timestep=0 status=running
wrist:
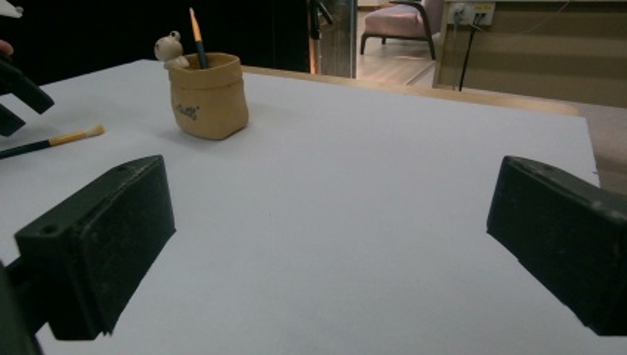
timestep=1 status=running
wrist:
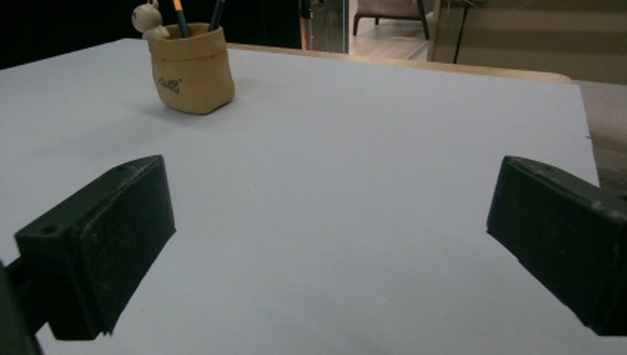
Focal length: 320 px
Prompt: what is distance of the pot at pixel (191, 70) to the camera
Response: Maybe 31 centimeters.

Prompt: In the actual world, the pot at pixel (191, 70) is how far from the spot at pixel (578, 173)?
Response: Somewhere around 33 centimeters.

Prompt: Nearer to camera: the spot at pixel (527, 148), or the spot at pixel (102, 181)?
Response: The spot at pixel (102, 181).

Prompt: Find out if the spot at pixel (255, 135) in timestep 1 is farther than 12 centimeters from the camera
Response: yes

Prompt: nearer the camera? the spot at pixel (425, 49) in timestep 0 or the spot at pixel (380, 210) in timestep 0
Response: The spot at pixel (380, 210) in timestep 0 is in front.

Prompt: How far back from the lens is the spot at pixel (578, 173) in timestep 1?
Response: Its depth is about 22 centimeters.

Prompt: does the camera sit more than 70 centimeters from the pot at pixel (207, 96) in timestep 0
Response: no

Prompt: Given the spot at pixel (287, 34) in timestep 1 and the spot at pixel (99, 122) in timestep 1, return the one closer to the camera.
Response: It's the spot at pixel (99, 122) in timestep 1.

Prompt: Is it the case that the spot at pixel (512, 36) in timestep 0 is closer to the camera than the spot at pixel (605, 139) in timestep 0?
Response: yes

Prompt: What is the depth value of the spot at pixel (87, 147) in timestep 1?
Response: About 30 centimeters.

